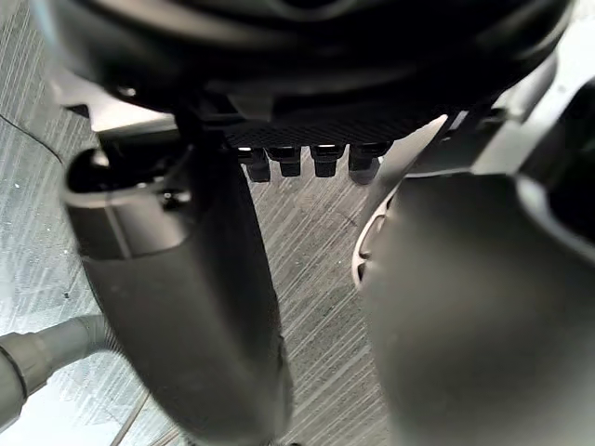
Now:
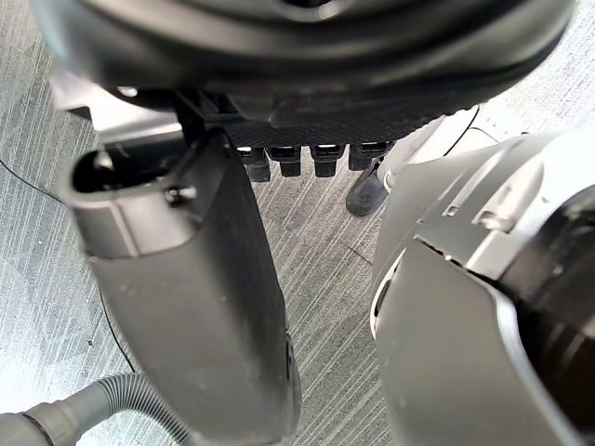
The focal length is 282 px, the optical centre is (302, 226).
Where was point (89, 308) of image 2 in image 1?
[67, 260]
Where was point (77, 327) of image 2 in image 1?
[53, 279]
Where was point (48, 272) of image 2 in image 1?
[25, 219]
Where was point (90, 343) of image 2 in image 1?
[67, 296]
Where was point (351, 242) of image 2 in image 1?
[349, 211]
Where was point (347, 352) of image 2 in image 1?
[332, 322]
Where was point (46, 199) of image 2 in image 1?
[25, 139]
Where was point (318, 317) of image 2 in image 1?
[307, 285]
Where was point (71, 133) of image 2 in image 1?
hidden
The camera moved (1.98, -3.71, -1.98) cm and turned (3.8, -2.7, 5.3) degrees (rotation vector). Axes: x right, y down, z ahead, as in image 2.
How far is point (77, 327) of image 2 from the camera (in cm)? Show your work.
In image 1: (53, 279)
Lens distortion: small
Corrected for the turn = (53, 279) rotated by (-3.8, 2.7, -5.3) degrees = (78, 318)
Parallax in y = 318 - 327 = -9 px, too small to triangulate
Depth by eye: about 88.5 cm
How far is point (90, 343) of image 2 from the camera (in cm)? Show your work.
In image 1: (67, 296)
Lens distortion: small
Corrected for the turn = (67, 296) rotated by (-3.8, 2.7, -5.3) degrees = (92, 334)
Parallax in y = 334 - 343 = -9 px, too small to triangulate
Depth by eye: about 87.9 cm
